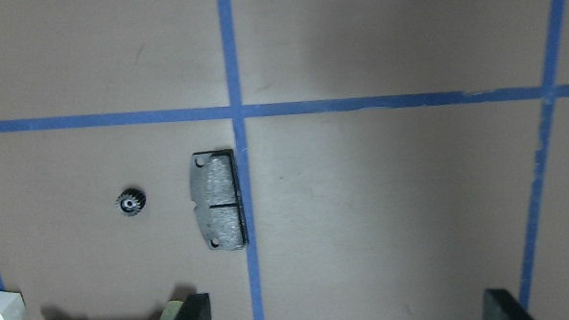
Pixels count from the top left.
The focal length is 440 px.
Q: Horizontally speaking, is the small black bearing gear @ (130, 201) right of the tool tip? (Y/N)
A: N
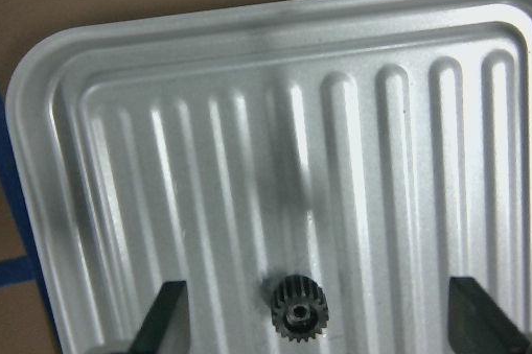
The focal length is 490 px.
Q: Horizontally speaking, is the ribbed metal tray @ (374, 143) right of the tool tip? (Y/N)
A: Y
